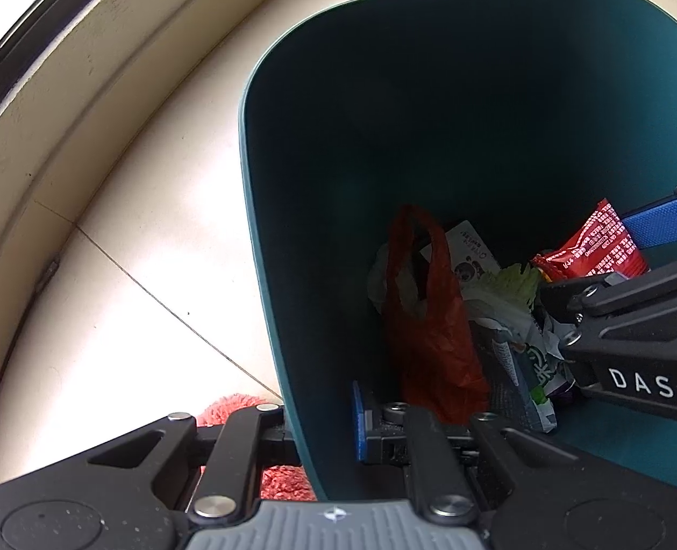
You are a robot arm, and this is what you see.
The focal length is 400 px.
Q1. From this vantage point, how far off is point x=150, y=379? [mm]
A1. Roughly 392 millimeters

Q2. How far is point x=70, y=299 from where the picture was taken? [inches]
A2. Roughly 17.8 inches

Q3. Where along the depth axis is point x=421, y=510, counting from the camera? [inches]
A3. Roughly 2.5 inches

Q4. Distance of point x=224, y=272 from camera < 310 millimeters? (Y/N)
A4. N

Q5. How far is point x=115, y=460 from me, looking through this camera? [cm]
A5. Roughly 7.8 centimeters

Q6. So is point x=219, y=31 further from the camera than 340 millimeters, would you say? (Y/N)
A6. Y

